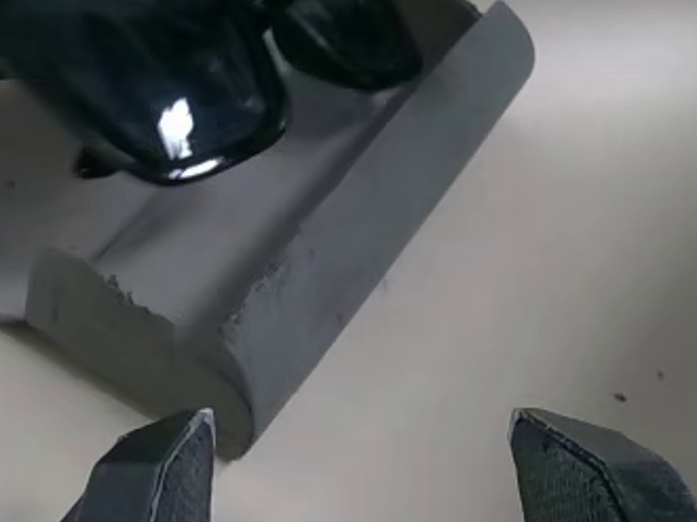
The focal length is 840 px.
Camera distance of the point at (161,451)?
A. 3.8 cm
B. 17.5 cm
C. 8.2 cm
C
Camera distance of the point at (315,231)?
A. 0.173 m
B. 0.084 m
A
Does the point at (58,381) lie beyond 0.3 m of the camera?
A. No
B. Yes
A
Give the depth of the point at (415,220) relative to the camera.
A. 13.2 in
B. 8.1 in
B
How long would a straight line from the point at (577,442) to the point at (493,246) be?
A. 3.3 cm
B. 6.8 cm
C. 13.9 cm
C
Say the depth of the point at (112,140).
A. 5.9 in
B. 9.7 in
A
